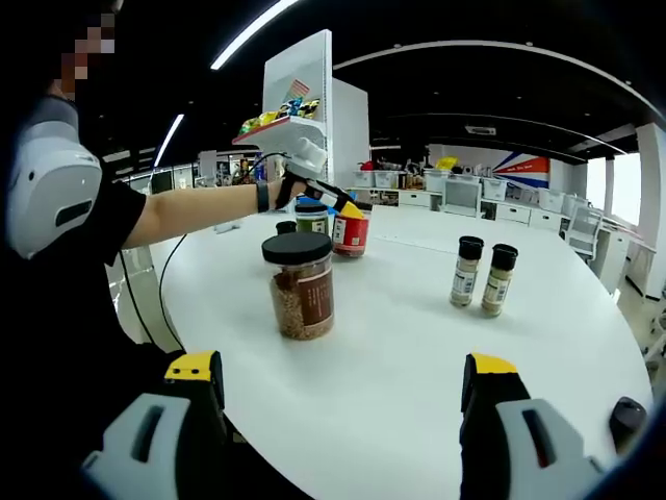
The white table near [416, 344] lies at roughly 25cm from the camera.
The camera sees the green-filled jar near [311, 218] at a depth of 52cm.
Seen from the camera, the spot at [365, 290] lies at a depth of 38cm.
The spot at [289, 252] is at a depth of 23cm.
